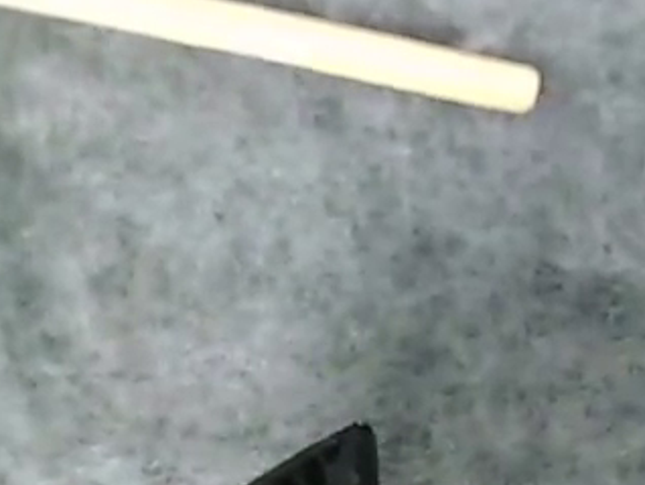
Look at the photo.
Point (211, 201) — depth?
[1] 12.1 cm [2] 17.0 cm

[1] 12.1 cm

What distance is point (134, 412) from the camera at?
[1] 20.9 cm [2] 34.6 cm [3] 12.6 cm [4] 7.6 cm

[3] 12.6 cm

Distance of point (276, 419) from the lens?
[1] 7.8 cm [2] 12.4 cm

[2] 12.4 cm

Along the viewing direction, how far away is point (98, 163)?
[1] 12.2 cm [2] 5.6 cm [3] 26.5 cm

[1] 12.2 cm

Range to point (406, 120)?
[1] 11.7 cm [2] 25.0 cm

[1] 11.7 cm

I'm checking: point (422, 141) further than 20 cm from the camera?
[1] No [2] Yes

[1] No

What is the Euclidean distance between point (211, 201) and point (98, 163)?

1.5 cm

